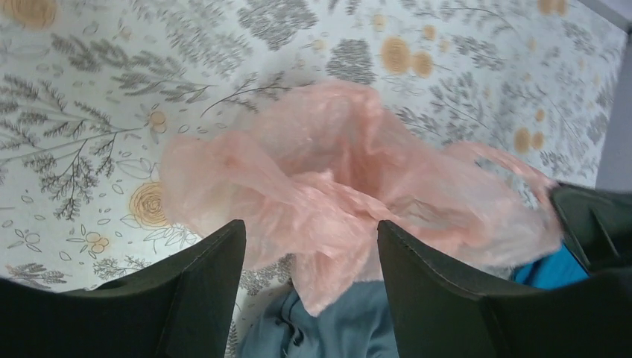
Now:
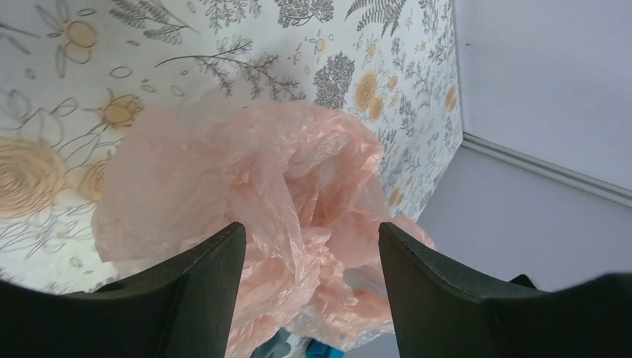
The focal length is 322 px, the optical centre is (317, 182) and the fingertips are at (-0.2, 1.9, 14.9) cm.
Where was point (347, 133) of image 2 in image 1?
[342, 94]
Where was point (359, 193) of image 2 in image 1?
[375, 136]
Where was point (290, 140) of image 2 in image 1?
[299, 121]
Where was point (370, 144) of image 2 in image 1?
[363, 93]
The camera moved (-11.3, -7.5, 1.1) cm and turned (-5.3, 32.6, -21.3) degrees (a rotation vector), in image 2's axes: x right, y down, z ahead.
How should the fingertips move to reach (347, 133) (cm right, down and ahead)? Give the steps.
Match in image 1: (342, 94)
Lens distortion: small
Corrected for the turn = (342, 94) rotated by (5.3, -32.6, 21.3) degrees = (191, 31)
Disparity in x = 191 - 347 = -156 px
Pixels from centre = 191 - 317 = -126 px
Depth = (focal length * move right - pixels from centre * move ahead) / disparity = (322 * (-11.3) - (-126) * 1.1) / (-156) = (-3638.6 - (-138.6)) / (-156) = -3500 / (-156) = 22.4 cm
Right of the camera = (x - centre x) * depth / focal length = (347 - 317) * 22.4 / 322 = 2.1 cm
Down from the camera = (y - centre y) * depth / focal length = (133 - 182) * 22.4 / 322 = -3.4 cm
From the fingertips = (right, down, depth) - fingertips = (2.1, -3.4, 22.4) - (-0.2, 1.9, 14.9) = (2.3, -5.3, 7.5) cm
Between the fingers? no
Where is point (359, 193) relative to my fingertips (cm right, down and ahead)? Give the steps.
Match in image 1: (375, 136)
Lens distortion: small
Corrected for the turn = (375, 136) rotated by (5.3, -32.6, 21.3) degrees = (209, 92)
Disparity in x = 209 - 359 = -150 px
Pixels from centre = 209 - 317 = -108 px
Depth = (focal length * move right - pixels from centre * move ahead) / disparity = (322 * (-11.3) - (-108) * 1.1) / (-150) = (-3638.6 - (-118.8)) / (-150) = -3519.8 / (-150) = 23.5 cm
Right of the camera = (x - centre x) * depth / focal length = (359 - 317) * 23.5 / 322 = 3.1 cm
Down from the camera = (y - centre y) * depth / focal length = (193 - 182) * 23.5 / 322 = 0.8 cm
From the fingertips = (right, down, depth) - fingertips = (3.1, 0.8, 23.5) - (-0.2, 1.9, 14.9) = (3.3, -1.1, 8.6) cm
Between the fingers? no
